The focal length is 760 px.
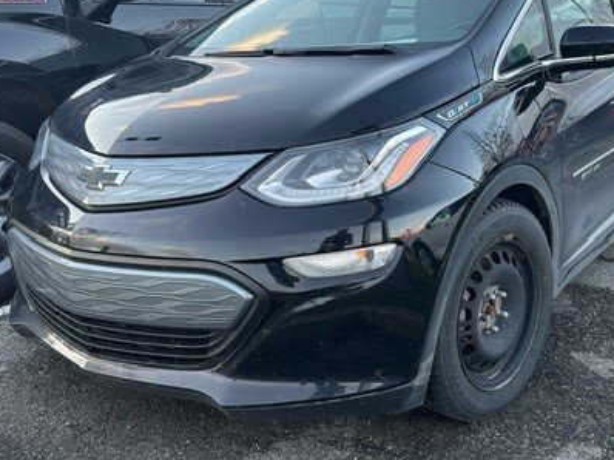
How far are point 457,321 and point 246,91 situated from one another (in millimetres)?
968

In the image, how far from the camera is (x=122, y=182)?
221 centimetres

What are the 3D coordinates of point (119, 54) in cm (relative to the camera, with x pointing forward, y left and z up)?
(388, 95, 89)

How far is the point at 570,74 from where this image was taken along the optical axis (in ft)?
9.38

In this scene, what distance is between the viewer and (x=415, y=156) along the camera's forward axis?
7.01ft

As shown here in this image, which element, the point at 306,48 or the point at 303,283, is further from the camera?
the point at 306,48

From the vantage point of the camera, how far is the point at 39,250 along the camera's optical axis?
2400mm

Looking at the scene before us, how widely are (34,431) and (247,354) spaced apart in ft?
3.07

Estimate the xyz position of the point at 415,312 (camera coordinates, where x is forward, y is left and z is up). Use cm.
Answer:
(209, -30, -23)

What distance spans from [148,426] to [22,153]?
5.08 feet

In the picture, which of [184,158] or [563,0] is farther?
[563,0]

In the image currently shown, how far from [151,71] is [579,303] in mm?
2152

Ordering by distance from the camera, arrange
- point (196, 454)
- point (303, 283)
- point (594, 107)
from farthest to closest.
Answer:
point (594, 107), point (196, 454), point (303, 283)

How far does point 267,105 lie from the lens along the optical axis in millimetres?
2265

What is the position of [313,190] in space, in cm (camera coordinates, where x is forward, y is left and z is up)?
(206, -2, 11)

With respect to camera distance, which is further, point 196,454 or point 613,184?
point 613,184

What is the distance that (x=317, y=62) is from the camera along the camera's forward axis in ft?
8.55

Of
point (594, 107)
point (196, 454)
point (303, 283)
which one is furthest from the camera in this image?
point (594, 107)

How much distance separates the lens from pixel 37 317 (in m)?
2.57

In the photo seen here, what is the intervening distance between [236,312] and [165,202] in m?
0.37

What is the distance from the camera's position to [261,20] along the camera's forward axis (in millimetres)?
3325

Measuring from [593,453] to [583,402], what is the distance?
0.30 meters

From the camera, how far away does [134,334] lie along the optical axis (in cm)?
222
